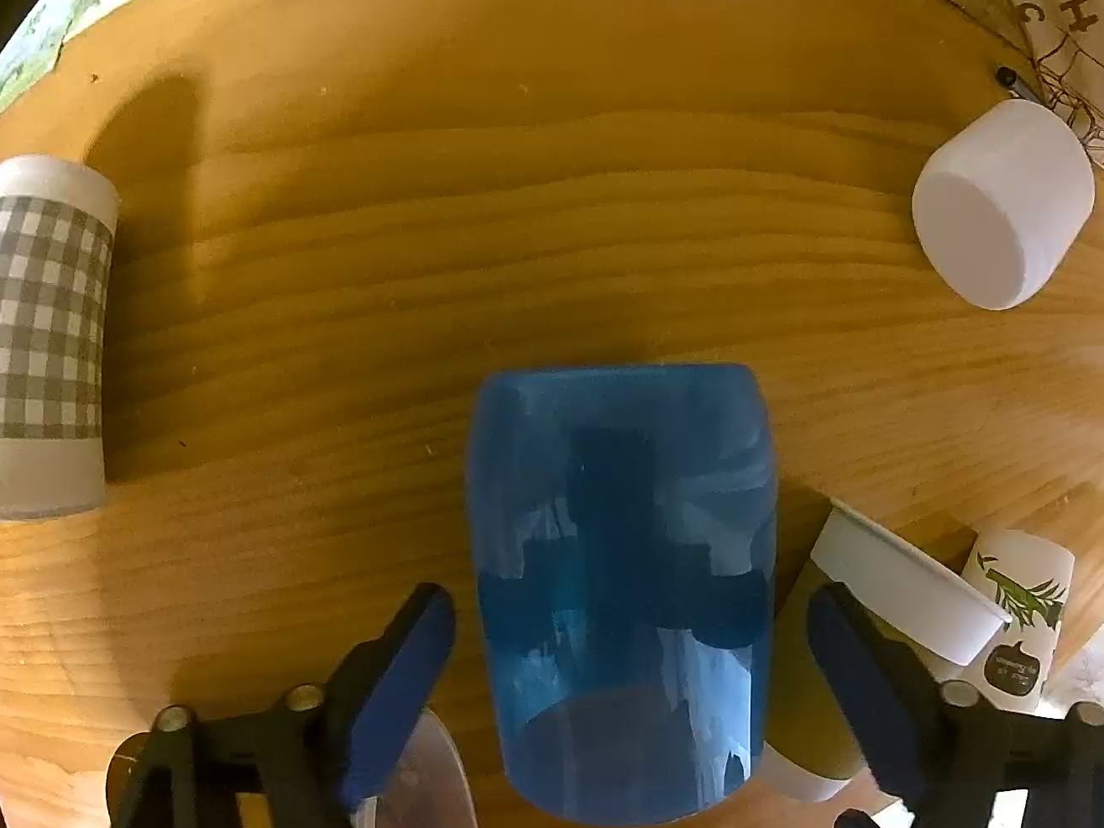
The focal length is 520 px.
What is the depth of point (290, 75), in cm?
9.4
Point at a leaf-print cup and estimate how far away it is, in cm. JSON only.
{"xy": [1019, 569], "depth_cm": 15.9}
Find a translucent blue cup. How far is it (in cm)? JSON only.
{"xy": [618, 489], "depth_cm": 8.8}
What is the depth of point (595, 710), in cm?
9.2
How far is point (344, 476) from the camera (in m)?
0.12
